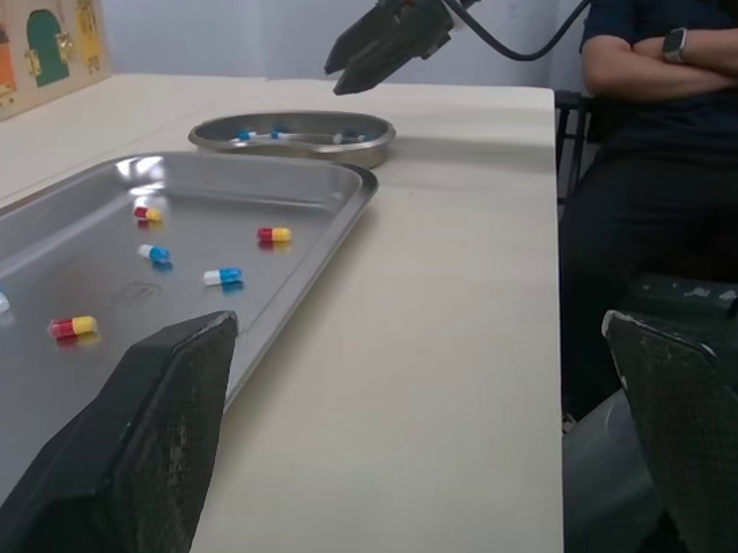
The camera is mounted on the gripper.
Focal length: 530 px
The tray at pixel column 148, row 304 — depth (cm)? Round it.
I'd estimate 27 cm.
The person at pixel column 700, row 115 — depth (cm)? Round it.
I'd estimate 91 cm.
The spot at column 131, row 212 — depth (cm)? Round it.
I'd estimate 37 cm.
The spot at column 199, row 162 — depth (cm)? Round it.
I'd estimate 39 cm.
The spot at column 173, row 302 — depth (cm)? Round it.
I'd estimate 27 cm.
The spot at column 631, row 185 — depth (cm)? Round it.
I'd estimate 88 cm.
